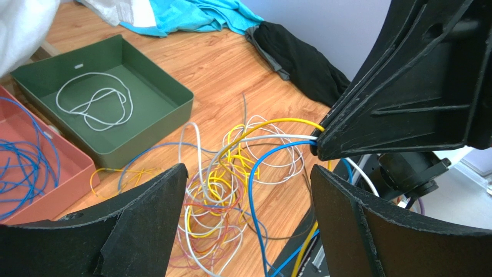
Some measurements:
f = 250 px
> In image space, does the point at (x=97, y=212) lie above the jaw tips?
No.
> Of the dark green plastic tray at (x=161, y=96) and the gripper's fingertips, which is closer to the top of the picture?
The dark green plastic tray at (x=161, y=96) is closer to the top edge than the gripper's fingertips.
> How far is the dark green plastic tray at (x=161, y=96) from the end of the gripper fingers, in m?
Close to 0.393 m.
